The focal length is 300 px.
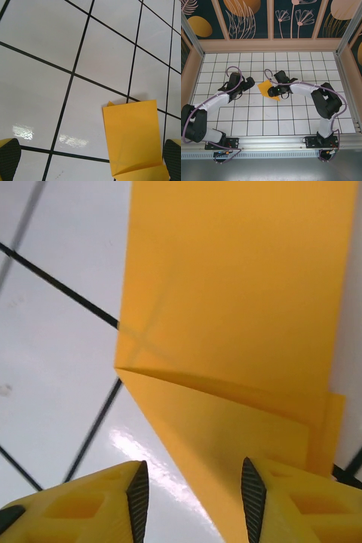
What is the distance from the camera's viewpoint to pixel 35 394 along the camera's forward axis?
0.539 feet

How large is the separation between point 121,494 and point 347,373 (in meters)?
0.088

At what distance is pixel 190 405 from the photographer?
0.125 meters

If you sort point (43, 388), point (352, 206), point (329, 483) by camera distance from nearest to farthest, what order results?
point (329, 483)
point (352, 206)
point (43, 388)

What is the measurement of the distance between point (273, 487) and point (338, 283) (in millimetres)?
78

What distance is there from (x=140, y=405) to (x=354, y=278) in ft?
0.331

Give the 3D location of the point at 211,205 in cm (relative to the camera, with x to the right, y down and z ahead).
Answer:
(1.3, -6.6, 12.5)

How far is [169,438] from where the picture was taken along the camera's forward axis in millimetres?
129

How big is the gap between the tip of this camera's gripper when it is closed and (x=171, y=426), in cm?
3.8

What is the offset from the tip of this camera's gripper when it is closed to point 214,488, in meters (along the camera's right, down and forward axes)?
(0.009, 0.016, 0.026)

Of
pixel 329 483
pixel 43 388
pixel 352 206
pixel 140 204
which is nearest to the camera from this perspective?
pixel 329 483

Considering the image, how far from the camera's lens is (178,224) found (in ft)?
0.433

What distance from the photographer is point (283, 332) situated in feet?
0.367

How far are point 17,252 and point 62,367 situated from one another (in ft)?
0.240

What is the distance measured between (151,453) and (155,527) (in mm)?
34

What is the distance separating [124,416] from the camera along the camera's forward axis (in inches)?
5.61

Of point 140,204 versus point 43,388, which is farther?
point 43,388

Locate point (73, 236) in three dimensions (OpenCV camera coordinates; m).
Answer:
(-0.056, -0.065, 0.155)

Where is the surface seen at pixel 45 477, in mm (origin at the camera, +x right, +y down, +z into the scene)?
(-73, 63, 161)

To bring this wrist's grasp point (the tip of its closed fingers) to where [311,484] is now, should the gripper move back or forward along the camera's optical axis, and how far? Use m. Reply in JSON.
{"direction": "back", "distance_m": 0.022}

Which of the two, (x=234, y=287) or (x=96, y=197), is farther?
(x=96, y=197)

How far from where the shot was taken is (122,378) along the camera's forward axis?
0.142m

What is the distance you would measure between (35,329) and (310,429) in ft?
0.480

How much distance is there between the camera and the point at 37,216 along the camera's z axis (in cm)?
16.5

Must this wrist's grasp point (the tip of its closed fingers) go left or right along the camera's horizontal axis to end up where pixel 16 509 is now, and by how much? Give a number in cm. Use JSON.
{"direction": "left", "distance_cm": 4.0}

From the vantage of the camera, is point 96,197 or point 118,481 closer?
point 118,481

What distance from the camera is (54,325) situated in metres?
0.159
